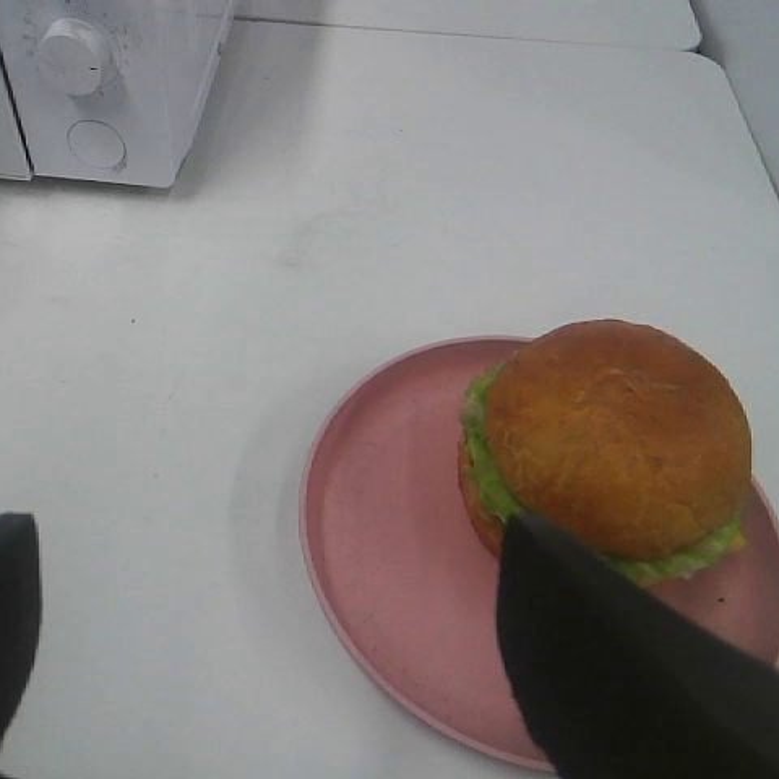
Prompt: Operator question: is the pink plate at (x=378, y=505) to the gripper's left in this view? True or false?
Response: false

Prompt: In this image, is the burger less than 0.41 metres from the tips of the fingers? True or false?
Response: true

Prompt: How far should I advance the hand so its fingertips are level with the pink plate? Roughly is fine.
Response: 0.23 metres

